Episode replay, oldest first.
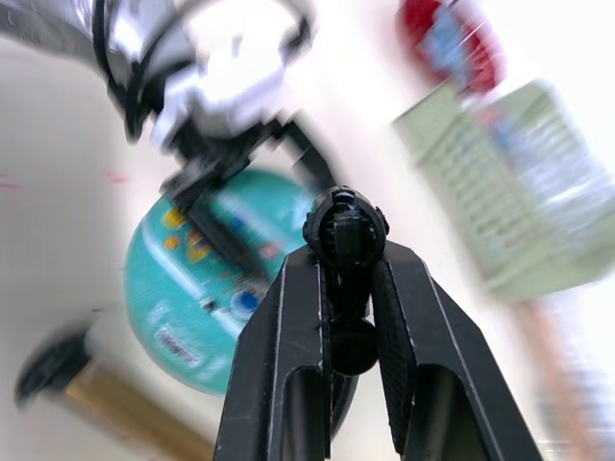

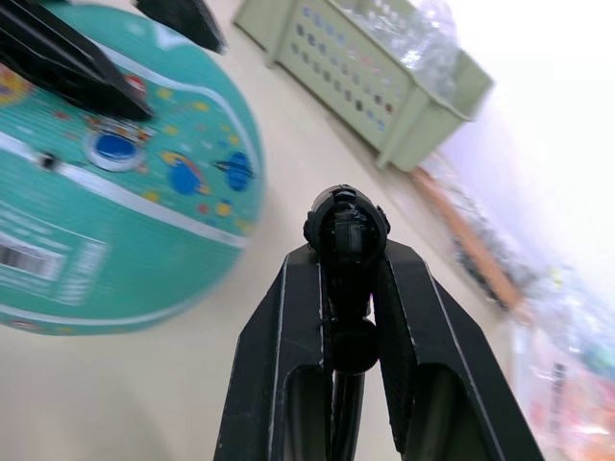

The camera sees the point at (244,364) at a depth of 62 mm.
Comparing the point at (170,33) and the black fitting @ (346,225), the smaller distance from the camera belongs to the black fitting @ (346,225).
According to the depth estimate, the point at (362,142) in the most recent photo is 491 mm from the camera.
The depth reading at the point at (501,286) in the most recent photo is 457 mm.
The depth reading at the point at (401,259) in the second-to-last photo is 81 mm.
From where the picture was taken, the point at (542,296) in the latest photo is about 461 mm away.
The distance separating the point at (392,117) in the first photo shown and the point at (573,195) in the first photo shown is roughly 246 mm.
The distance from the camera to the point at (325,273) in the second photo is 80 mm.
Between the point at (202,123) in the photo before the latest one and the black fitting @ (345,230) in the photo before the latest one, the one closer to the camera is the black fitting @ (345,230) in the photo before the latest one.
